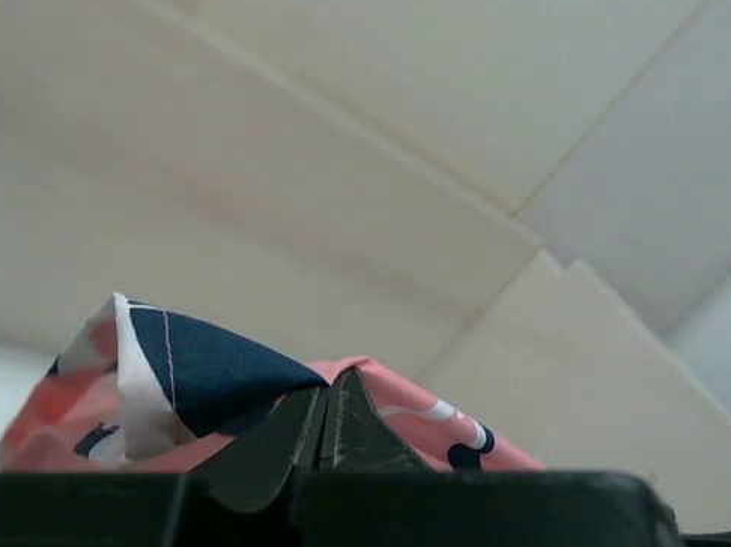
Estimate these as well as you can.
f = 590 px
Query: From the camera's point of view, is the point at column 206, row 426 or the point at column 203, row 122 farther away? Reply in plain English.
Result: The point at column 203, row 122 is more distant.
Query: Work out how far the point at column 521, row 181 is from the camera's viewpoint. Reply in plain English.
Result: 104.3 cm from the camera.
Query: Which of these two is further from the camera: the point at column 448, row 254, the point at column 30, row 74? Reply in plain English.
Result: The point at column 448, row 254, I'd say.
